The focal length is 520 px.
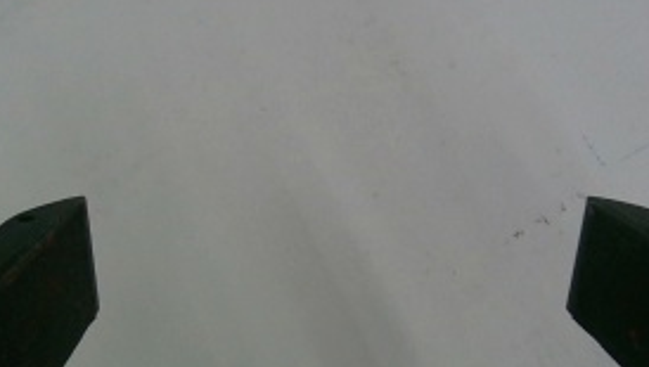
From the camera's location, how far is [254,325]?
197 mm

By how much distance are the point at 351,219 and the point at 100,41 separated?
0.449ft

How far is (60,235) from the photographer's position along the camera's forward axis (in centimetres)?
7.9

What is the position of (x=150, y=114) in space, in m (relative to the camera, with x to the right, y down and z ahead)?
(-0.075, -0.030, 0.216)

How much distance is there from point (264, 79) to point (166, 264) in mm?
88

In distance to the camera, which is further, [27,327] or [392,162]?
[392,162]

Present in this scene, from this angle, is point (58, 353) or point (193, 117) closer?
point (58, 353)

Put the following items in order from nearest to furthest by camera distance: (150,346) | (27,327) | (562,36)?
(27,327)
(150,346)
(562,36)

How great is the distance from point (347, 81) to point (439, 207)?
0.213 feet

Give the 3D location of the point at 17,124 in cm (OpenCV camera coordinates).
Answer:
(-13.4, -2.6, 21.5)

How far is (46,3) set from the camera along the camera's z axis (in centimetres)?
22.8

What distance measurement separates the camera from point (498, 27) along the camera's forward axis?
0.745 ft

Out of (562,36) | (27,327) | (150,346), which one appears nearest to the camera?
(27,327)

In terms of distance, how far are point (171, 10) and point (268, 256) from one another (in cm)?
11.9

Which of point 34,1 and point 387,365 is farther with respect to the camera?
point 34,1

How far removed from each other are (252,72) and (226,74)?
0.45 inches

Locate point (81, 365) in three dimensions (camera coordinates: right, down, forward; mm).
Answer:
(-94, 71, 192)

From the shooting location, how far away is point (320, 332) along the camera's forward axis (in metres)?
0.197

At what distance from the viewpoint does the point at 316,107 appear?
21.8 centimetres

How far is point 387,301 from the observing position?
0.657 feet

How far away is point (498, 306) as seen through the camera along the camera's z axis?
7.90 inches

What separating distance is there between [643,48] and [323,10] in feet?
0.443

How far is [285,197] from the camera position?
209mm
